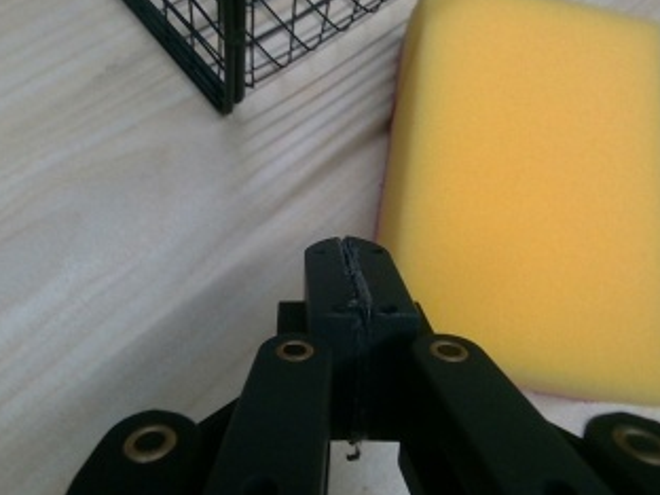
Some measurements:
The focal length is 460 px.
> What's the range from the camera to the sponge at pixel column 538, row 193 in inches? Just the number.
4.7
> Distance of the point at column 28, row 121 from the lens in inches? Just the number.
5.2
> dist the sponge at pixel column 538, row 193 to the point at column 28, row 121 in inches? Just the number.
5.7
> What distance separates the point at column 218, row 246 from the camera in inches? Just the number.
5.1
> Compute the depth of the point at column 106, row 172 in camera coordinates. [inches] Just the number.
5.1
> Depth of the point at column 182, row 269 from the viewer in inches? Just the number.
5.0
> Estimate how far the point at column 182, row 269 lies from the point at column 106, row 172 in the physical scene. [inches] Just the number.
1.5
